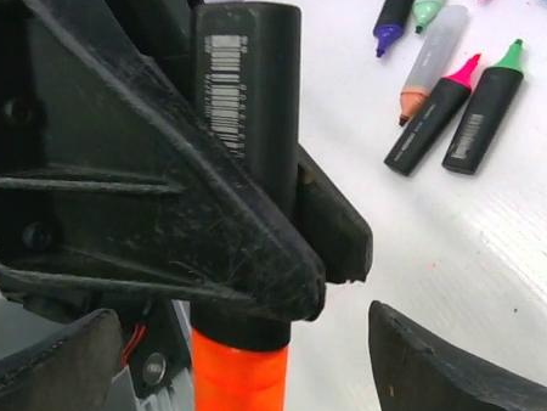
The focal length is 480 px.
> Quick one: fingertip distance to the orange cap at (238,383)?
~3.7 cm
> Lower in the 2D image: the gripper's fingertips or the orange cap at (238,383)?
the orange cap at (238,383)
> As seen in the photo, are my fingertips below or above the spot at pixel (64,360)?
above
